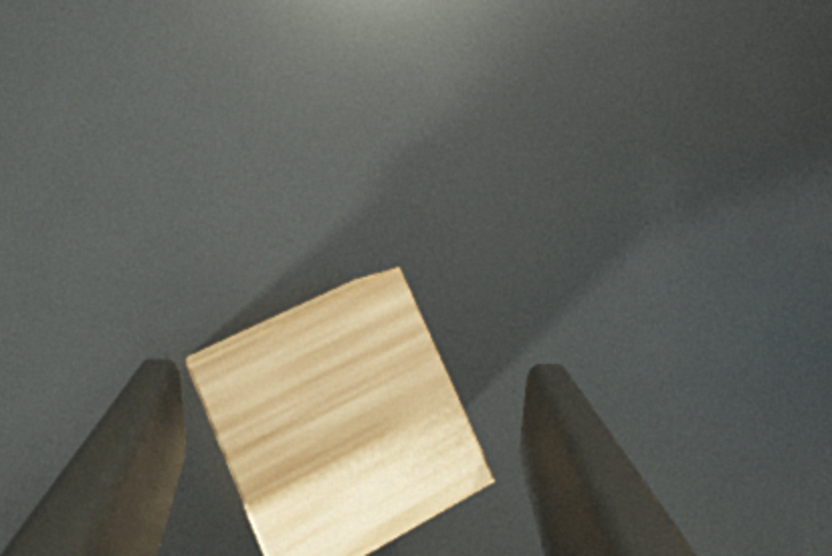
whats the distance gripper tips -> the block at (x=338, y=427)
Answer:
0.4cm
